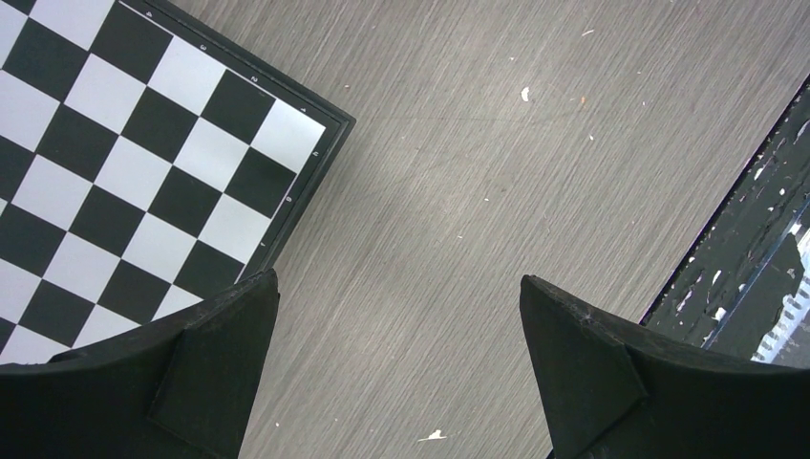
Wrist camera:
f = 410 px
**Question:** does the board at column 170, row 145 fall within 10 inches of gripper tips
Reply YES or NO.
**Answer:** YES

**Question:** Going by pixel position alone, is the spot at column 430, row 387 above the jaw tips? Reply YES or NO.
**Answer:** NO

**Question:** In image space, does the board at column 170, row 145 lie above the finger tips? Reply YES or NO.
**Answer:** YES

